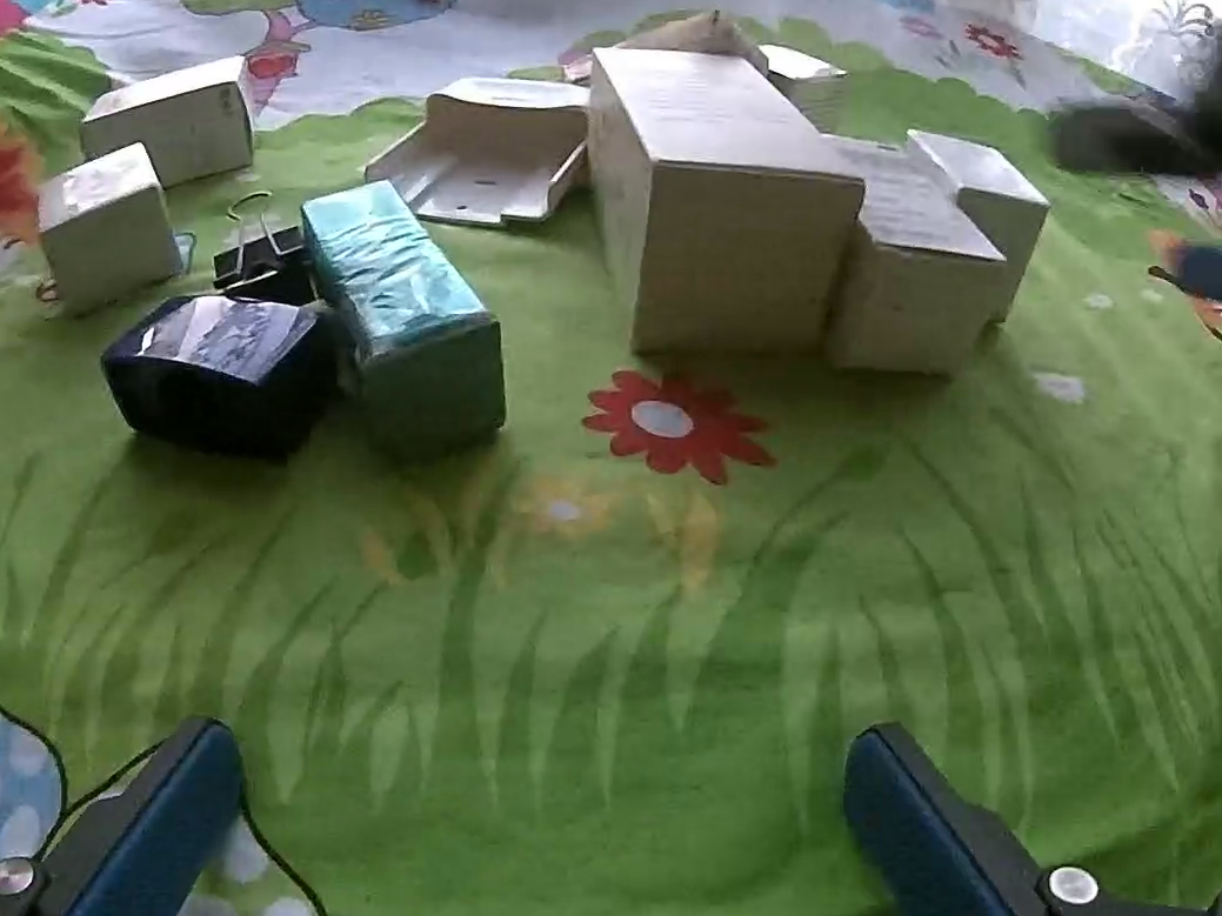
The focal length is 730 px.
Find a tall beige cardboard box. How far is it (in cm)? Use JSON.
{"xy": [715, 220], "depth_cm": 14.7}
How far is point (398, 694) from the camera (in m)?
0.12
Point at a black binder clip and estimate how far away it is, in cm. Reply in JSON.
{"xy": [256, 255], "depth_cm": 17.2}
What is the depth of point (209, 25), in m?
0.33
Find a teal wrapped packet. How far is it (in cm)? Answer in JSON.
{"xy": [409, 320], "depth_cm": 13.5}
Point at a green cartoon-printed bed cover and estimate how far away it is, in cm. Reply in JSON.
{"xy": [556, 643], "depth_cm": 12.7}
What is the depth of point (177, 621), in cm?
12.9
